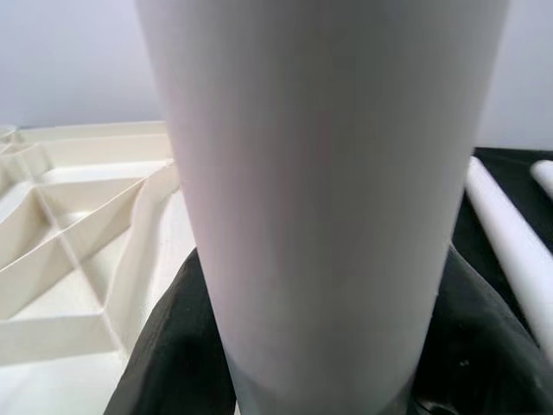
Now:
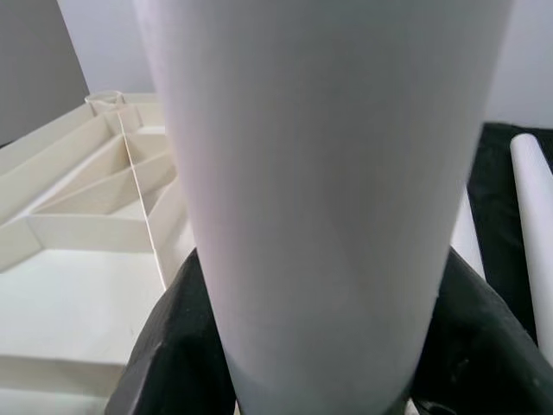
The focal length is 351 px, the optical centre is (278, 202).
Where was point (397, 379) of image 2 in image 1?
on the gripper
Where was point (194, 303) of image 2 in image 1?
on the gripper
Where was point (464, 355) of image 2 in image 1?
on the gripper
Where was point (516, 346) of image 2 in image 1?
on the gripper
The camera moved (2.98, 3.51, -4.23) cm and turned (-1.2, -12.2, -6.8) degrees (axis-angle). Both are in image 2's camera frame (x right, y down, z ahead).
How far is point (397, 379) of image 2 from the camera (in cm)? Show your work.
In image 1: it moves with the camera, so can't triangulate
Depth ≈ 5.9 cm
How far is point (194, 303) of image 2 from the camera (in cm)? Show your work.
In image 1: it moves with the camera, so can't triangulate
Depth ≈ 6.2 cm
